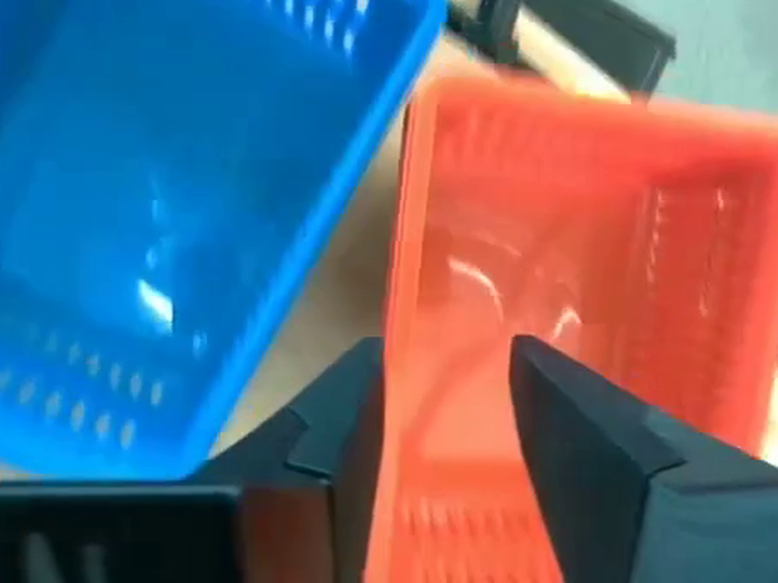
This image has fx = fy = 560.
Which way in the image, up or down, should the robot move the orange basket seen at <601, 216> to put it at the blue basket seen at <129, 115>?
up
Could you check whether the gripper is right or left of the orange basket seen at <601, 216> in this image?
left
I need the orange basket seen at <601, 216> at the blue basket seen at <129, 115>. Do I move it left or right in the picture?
left
